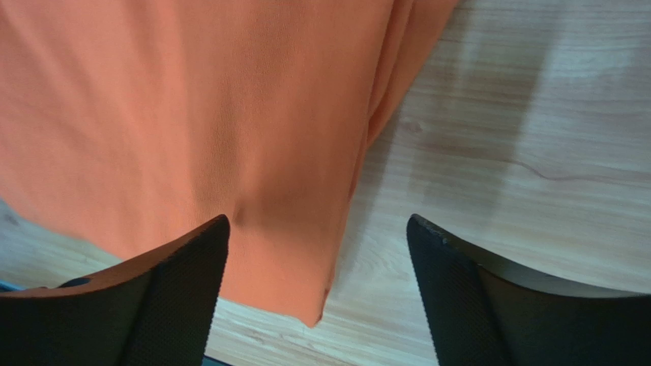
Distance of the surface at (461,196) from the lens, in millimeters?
153 millimeters.
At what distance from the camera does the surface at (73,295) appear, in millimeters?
62 millimeters.
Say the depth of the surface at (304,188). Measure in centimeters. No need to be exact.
16 centimeters.
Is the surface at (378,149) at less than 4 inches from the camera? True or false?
False.
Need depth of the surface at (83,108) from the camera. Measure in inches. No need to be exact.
7 inches.
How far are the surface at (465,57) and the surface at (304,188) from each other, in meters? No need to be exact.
0.09 meters.
